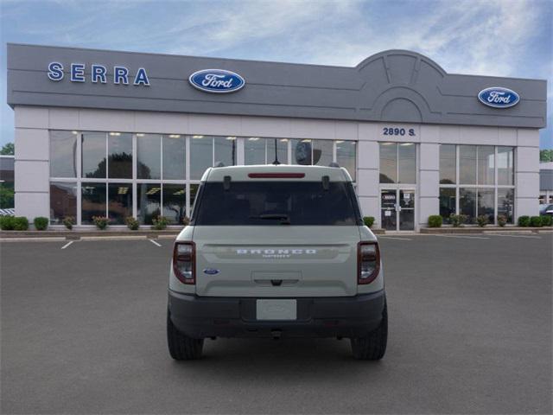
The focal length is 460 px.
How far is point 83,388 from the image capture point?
3959 millimetres

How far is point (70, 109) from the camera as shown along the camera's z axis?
69.4ft

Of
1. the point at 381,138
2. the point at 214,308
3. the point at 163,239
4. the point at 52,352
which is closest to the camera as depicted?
the point at 214,308

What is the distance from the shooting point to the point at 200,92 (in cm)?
2238

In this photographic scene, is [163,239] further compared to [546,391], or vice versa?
[163,239]

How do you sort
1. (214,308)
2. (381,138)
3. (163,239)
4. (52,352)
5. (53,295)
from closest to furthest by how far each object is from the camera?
(214,308) < (52,352) < (53,295) < (163,239) < (381,138)

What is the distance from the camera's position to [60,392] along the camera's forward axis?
3887mm

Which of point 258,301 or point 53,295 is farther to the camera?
point 53,295

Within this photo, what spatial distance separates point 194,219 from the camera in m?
4.16

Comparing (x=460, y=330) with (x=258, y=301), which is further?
(x=460, y=330)

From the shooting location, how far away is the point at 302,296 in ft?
12.8

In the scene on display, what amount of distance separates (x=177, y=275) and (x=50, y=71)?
66.6 feet

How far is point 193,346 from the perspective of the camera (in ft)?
14.9

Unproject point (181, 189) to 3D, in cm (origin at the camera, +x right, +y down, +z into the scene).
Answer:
(-463, -87, 2233)

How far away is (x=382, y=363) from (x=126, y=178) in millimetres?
19267

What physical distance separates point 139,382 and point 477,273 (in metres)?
8.48

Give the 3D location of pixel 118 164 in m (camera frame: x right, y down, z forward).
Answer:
(-7.49, -2.03, 21.67)

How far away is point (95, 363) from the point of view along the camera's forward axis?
458cm

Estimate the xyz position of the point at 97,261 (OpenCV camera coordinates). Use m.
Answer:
(-4.87, 1.47, 12.39)

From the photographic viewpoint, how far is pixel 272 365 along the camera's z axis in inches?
178

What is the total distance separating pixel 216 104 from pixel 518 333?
1909 centimetres

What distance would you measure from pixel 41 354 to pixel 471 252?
1324 centimetres

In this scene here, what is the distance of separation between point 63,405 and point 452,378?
11.0ft
